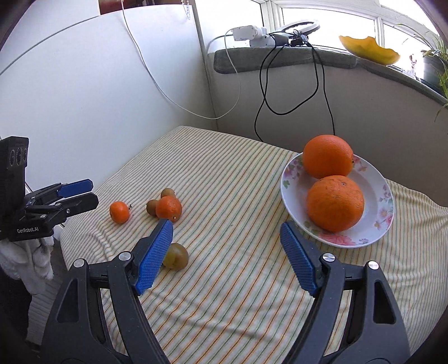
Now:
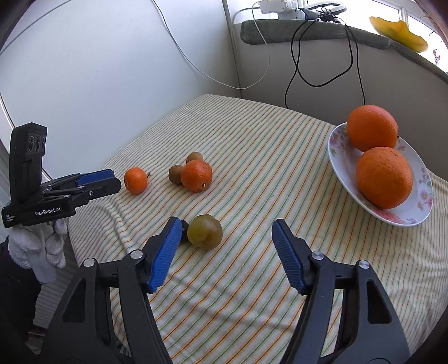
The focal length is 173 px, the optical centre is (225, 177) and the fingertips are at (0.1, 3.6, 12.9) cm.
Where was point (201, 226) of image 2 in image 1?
[170, 252]
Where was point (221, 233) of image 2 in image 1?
[187, 257]
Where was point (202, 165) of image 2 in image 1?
[172, 201]
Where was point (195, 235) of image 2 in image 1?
[166, 259]
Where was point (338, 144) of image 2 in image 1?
[293, 175]
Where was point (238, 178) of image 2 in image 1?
[203, 210]
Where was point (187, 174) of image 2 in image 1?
[160, 209]
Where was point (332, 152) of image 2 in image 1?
[285, 184]
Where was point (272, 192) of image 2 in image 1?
[231, 222]
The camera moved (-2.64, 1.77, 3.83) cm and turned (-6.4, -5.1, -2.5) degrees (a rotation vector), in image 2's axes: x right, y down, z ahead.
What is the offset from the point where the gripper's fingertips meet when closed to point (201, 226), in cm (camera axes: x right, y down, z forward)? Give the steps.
In image 1: (170, 252)
Lens distortion: too large to triangulate
Depth ≈ 14.2 cm
Right of the camera ≈ -2.0 cm
Down from the camera ≈ 4.2 cm
From the fingertips = (right, down, depth) − fingertips = (-2.0, 4.2, 14.2) − (0.1, 3.6, 12.9) = (-2.1, 0.6, 1.3) cm
Between the fingers? maybe
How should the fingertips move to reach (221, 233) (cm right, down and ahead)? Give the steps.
In image 1: (187, 257)
Lens distortion: too large to triangulate
Depth ≈ 15.0 cm
Right of the camera ≈ -0.4 cm
Down from the camera ≈ 5.1 cm
From the fingertips = (right, down, depth) − fingertips = (-0.4, 5.1, 15.0) − (0.1, 3.6, 12.9) = (-0.5, 1.5, 2.1) cm
Between the fingers? no
